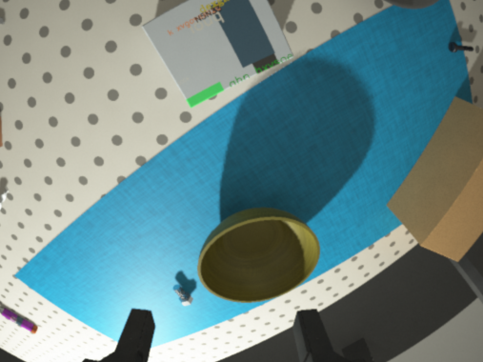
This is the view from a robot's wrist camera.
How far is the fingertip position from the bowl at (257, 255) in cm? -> 18.0 cm.
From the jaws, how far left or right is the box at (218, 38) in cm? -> Left: 0.4 cm.
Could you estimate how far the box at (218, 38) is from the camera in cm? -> 15.0 cm.
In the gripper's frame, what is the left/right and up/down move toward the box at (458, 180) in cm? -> Right: 23.7 cm, then up: 3.9 cm.
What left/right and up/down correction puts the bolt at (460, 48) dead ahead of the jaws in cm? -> Right: 25.2 cm, then up: 17.5 cm.
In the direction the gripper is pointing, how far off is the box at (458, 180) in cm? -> 10.0 cm.
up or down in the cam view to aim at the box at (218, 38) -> Up.
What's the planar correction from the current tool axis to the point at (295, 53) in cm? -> Right: 5.8 cm, then up: 13.4 cm.
